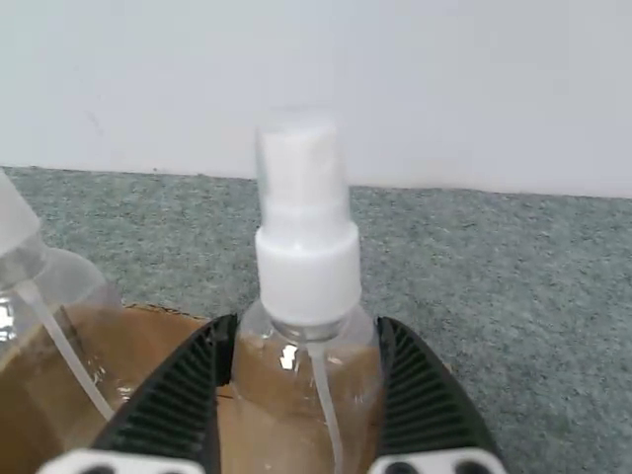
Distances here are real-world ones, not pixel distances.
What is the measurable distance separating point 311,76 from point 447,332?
230 mm

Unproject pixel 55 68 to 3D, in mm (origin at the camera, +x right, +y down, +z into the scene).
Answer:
(-228, -144, 379)

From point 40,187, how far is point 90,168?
0.048 meters

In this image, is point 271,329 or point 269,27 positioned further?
point 269,27

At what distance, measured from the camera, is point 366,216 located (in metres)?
0.413

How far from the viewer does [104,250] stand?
372 millimetres

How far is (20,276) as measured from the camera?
144mm

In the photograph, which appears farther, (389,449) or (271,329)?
(271,329)

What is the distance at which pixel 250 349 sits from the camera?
11.8 cm

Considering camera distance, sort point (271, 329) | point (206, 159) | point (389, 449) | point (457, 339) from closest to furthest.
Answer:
point (389, 449) < point (271, 329) < point (457, 339) < point (206, 159)

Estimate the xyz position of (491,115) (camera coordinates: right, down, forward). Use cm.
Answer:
(14.3, -10.5, 38.2)

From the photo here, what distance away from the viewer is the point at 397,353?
0.364 feet

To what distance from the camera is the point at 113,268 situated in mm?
357

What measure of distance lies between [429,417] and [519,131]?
14.27 inches

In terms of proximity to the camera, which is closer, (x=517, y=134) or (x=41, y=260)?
(x=41, y=260)

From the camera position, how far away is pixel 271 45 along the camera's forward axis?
14.05 inches

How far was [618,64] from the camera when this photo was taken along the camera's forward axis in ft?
1.147

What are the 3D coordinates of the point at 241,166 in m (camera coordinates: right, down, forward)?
(-0.080, -0.070, 0.431)

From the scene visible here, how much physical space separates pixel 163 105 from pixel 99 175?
10.7 centimetres

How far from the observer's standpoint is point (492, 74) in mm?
361

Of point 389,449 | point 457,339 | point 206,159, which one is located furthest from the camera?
point 206,159

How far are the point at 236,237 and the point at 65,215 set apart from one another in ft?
0.527

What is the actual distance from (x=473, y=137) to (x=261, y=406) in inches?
13.48
